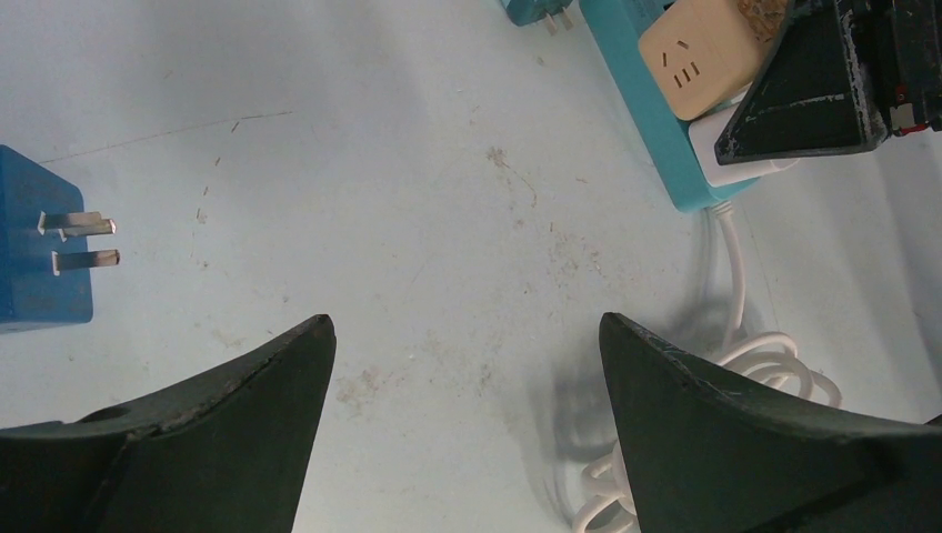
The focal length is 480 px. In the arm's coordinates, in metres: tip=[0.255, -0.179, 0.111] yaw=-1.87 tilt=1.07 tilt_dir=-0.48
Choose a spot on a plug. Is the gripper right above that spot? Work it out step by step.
Plug: at (47, 224)
Spot straight below the gripper: (406, 331)
Gap right in the image ≈ -0.141 m
Gap up in the image ≈ 0.037 m
Image right, in the arm's axes = (cos(yaw), sin(yaw)) = (cos(-1.87), sin(-1.87)) = (-0.295, -0.956)
Image up, in the arm's axes = (-sin(yaw), cos(yaw)) = (0.956, -0.295)
Move = gap right × image right + gap up × image up = -0.141 × (-0.295, -0.956) + 0.037 × (0.956, -0.295) = (0.077, 0.124) m
Goal = tip + move = (0.255, -0.179) + (0.077, 0.124) = (0.332, -0.055) m
Length of the move = √(0.077² + 0.124²) = 0.146 m
Lined up (within 0.02 m)? 0.146 ≥ 0.02, so no
